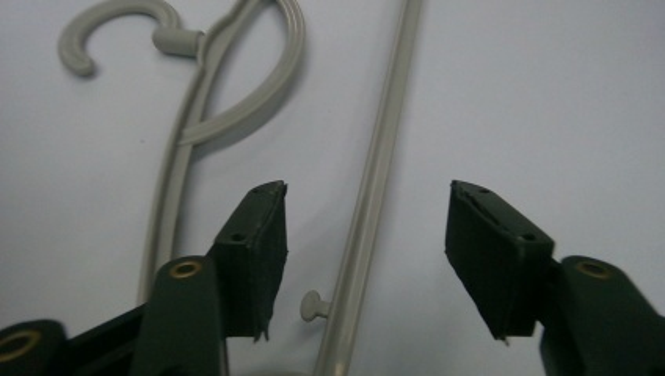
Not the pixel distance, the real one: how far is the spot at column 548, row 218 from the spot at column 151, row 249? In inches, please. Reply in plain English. It comes to 6.4 inches.
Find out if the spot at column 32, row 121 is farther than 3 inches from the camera Yes
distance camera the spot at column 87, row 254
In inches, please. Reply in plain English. 5.4 inches or so.
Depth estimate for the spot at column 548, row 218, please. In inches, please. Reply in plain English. I'd estimate 5.7 inches.
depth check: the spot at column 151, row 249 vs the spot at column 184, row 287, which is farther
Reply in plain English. The spot at column 151, row 249 is more distant.
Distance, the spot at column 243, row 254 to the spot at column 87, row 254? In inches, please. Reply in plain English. The distance is about 4.3 inches.
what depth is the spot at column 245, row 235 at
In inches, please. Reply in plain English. Close to 2.8 inches.
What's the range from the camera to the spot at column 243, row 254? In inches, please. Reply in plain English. Approximately 2.7 inches.
